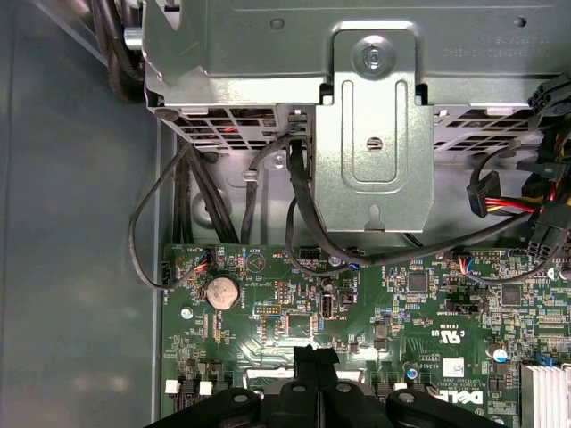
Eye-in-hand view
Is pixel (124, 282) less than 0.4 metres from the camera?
yes
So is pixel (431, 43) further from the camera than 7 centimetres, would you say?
yes
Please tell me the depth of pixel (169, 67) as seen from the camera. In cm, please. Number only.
10
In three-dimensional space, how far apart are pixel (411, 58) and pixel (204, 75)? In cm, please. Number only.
9
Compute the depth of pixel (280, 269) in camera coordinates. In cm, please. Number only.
22
